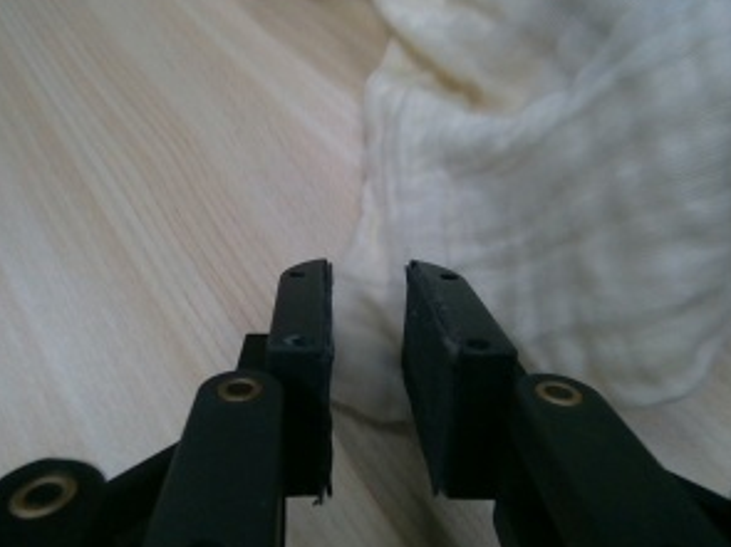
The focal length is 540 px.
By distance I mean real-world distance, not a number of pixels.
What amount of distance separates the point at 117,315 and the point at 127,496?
0.07 metres

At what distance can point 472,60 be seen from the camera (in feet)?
0.37

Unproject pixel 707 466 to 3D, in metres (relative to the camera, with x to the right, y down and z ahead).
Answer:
(0.060, 0.034, 0.102)

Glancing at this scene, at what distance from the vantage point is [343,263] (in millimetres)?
103

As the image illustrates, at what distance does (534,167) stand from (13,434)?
11.8 cm

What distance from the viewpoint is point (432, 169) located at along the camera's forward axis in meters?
0.11

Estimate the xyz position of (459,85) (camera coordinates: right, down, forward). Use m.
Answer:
(0.020, -0.040, 0.116)

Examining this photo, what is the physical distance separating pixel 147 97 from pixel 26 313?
0.07m

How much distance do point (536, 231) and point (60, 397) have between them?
0.339ft

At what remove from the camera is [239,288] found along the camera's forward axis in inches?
4.83

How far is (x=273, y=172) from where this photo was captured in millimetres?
136

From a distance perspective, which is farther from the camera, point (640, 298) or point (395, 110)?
point (395, 110)

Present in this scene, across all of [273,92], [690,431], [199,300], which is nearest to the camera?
[690,431]

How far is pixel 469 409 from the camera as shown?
7.1cm

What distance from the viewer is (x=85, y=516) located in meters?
0.05

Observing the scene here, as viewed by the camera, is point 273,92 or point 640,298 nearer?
point 640,298

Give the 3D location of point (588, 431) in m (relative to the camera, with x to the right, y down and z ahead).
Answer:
(0.024, 0.018, 0.062)

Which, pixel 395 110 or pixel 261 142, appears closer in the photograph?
pixel 395 110

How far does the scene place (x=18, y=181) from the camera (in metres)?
0.14

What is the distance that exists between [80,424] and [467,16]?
11.8cm

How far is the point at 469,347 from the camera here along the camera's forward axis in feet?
0.23

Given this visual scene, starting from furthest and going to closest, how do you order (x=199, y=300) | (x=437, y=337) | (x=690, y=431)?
(x=199, y=300)
(x=690, y=431)
(x=437, y=337)

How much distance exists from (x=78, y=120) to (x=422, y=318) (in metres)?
0.12
